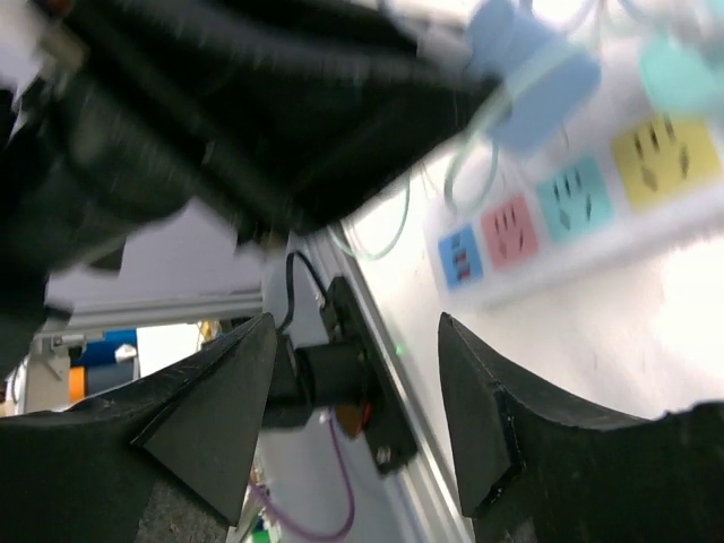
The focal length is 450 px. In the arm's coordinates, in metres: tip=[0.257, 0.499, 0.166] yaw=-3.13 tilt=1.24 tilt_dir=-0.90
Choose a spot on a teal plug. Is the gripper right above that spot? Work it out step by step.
Teal plug: pixel (682, 76)
Spot straight below the gripper: (620, 301)
Error right in the image ≈ 0.063 m
Error up in the image ≈ 0.074 m
Image right, in the arm's axes = (cos(yaw), sin(yaw)) = (cos(-3.13), sin(-3.13)) = (-1.000, -0.012)
Image up, in the arm's axes = (-sin(yaw), cos(yaw)) = (0.012, -1.000)
Move = error right × image right + error up × image up = 0.063 × (-1.000, -0.012) + 0.074 × (0.012, -1.000) = (-0.062, -0.075) m
Target = tip + move = (0.257, 0.499) + (-0.062, -0.075) = (0.195, 0.424) m
Distance to move = √((-0.062)² + (-0.075)²) = 0.097 m
Lined up (within 0.02 m)? 0.097 ≥ 0.02, so no
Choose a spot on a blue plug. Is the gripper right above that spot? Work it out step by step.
Blue plug: pixel (506, 34)
Spot straight below the gripper: (620, 301)
Error right in the image ≈ 0.033 m, ignoring height (the point only appears left of the landing spot because of the viewpoint)
Error up in the image ≈ 0.090 m
Image right, in the arm's axes = (cos(yaw), sin(yaw)) = (cos(-3.13), sin(-3.13)) = (-1.000, -0.012)
Image up, in the arm's axes = (-sin(yaw), cos(yaw)) = (0.012, -1.000)
Move = error right × image right + error up × image up = 0.033 × (-1.000, -0.012) + 0.090 × (0.012, -1.000) = (-0.032, -0.090) m
Target = tip + move = (0.257, 0.499) + (-0.032, -0.090) = (0.225, 0.409) m
Distance to move = √((-0.032)² + (-0.090)²) = 0.096 m
Lined up (within 0.02 m)? 0.096 ≥ 0.02, so no
